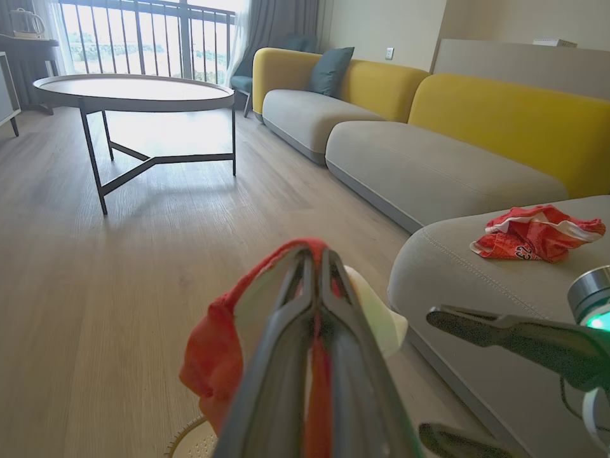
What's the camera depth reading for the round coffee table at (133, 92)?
1.19m.
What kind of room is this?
A living room
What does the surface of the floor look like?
The floor has a wood-grain look with long planks.
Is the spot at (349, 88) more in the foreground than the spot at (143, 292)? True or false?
False.
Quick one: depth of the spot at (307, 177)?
1.85m.
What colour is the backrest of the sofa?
The sofa's backrest is yellow.
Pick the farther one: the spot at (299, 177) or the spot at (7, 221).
The spot at (299, 177).
